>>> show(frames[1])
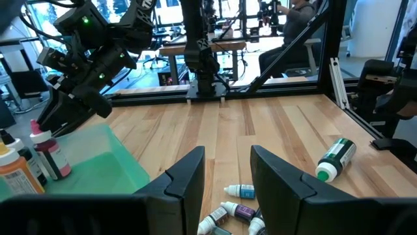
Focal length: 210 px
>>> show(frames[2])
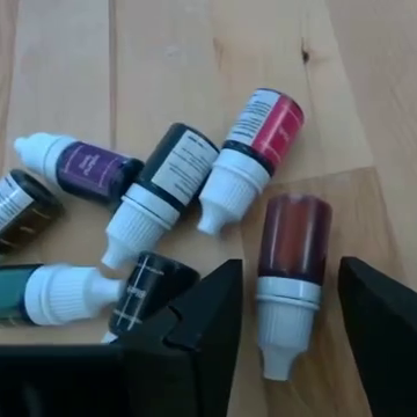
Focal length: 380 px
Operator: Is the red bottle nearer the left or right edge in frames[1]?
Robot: left
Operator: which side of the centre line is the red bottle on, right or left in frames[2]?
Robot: right
